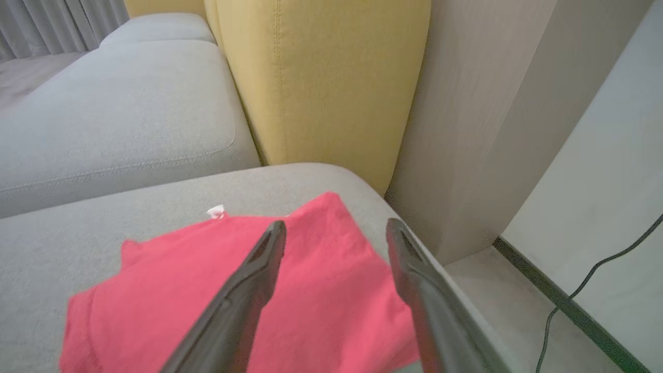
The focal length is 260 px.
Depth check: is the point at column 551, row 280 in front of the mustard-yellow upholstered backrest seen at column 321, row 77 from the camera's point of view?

no

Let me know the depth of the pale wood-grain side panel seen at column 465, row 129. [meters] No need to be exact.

The camera is 0.46 m from the pale wood-grain side panel seen at column 465, row 129.

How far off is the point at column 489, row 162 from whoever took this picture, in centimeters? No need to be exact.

About 46 cm from the camera.

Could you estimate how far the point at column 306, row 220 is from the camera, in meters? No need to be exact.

Roughly 0.20 m.

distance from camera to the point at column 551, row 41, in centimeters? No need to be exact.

The camera is 33 cm from the point at column 551, row 41.

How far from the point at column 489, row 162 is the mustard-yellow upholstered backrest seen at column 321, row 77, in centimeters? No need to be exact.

Straight line: 33 cm.

